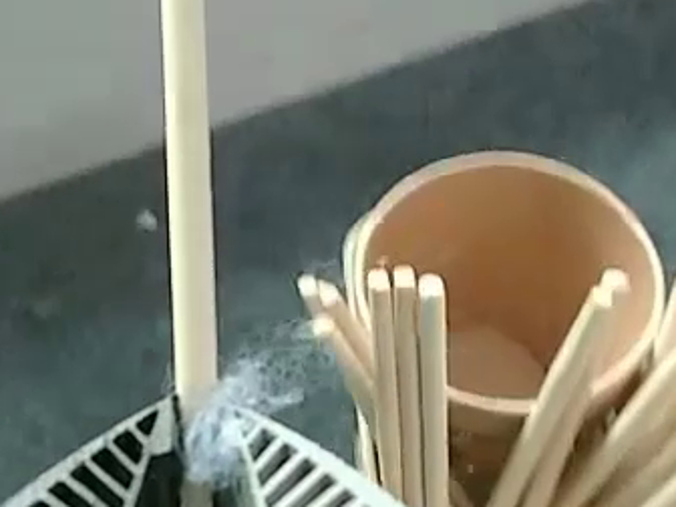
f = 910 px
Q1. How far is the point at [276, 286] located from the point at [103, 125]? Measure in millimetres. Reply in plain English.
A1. The point at [276, 286] and the point at [103, 125] sit about 128 millimetres from each other.

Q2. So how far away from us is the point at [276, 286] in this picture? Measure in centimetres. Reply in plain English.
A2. Seen from the camera, the point at [276, 286] lies at a depth of 44.2 centimetres.

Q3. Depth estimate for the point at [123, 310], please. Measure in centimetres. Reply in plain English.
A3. The distance between the lens and the point at [123, 310] is 43.5 centimetres.

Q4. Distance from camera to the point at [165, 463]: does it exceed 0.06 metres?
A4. Yep

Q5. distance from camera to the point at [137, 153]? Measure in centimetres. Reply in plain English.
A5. The point at [137, 153] appears at a camera distance of 49.4 centimetres.

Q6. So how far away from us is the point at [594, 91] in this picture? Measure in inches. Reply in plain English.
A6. The depth of the point at [594, 91] is 20.1 inches.

